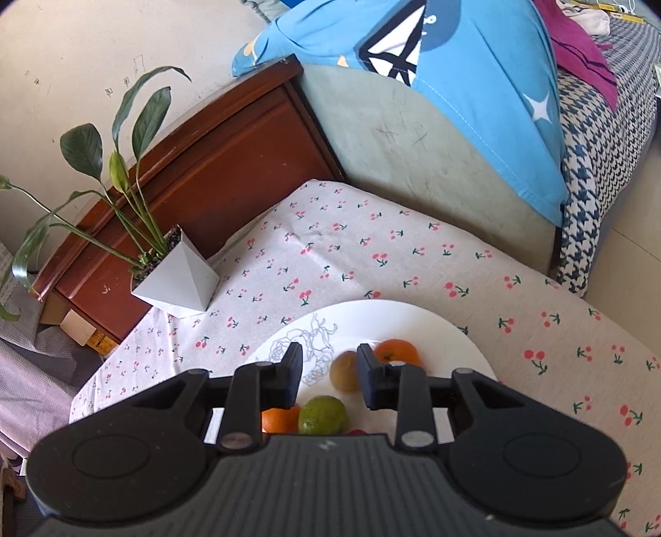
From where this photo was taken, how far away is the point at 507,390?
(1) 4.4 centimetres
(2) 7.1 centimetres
2
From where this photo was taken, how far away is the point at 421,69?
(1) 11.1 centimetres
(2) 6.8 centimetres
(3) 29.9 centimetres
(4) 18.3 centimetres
4
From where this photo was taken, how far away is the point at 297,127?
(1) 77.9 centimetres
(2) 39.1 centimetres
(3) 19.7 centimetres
2
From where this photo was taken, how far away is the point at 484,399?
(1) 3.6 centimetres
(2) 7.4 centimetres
2
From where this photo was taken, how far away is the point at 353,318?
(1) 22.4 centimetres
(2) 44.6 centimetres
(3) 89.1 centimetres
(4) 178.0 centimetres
1
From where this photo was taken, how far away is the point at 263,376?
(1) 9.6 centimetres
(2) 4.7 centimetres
1
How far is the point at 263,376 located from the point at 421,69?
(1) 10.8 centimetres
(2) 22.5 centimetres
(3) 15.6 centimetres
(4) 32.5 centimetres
2
